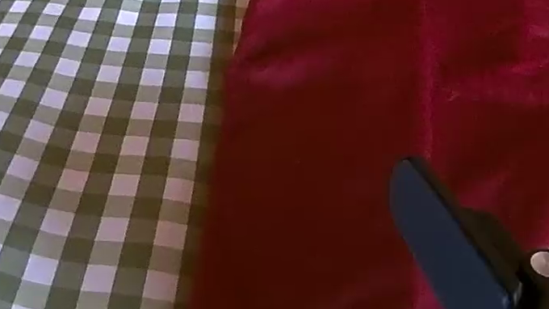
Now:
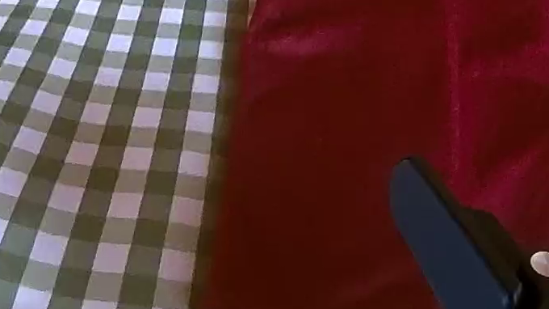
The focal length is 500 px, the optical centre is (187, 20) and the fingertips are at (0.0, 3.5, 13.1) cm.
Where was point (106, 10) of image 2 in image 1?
[97, 41]
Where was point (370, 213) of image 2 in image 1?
[346, 234]
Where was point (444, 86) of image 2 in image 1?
[421, 110]
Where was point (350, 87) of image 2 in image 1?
[330, 113]
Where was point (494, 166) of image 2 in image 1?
[467, 187]
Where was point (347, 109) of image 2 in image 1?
[326, 134]
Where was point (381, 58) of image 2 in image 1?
[361, 83]
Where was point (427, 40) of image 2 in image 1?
[406, 65]
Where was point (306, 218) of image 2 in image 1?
[284, 240]
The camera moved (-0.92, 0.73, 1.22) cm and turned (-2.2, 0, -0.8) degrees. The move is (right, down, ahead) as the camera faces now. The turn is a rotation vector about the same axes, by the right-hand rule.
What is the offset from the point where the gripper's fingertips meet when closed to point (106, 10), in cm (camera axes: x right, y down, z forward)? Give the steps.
Match in image 1: (97, 41)
Lens distortion: small
With the camera's turn undone = (97, 41) rotated by (2.2, 0, 0.8) degrees = (97, 21)
Disparity in y = 21 - 10 = 11 px
Pixels from centre = 21 - 20 = 1 px
Depth = (focal length · move down - pixels from centre · move ahead) / disparity = (500 · 0.73 - 1 · 1.22) / 11 = (365 - 1.22) / 11 = 363.78 / 11 = 33.1 cm
Right of the camera = (x - centre x) · depth / focal length = (106 - 187) · 33.1 / 500 = -5.4 cm
Down from the camera = (y - centre y) · depth / focal length = (10 - 20) · 33.1 / 500 = -0.7 cm
Offset = (right, down, depth) - fingertips = (-5.4, -0.7, 33.1) - (0.0, 3.5, 13.1) = (-5.4, -4.2, 20.0) cm
Between the fingers? no
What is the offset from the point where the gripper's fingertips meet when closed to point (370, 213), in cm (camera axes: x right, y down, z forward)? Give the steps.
Match in image 1: (346, 234)
Lens distortion: too large to triangulate
Estimated depth ≈ 19.5 cm
Right of the camera ≈ 8.0 cm
Down from the camera ≈ 8.3 cm
Offset = (right, down, depth) - fingertips = (8.0, 8.3, 19.5) - (0.0, 3.5, 13.1) = (8.0, 4.8, 6.4) cm
Between the fingers? no
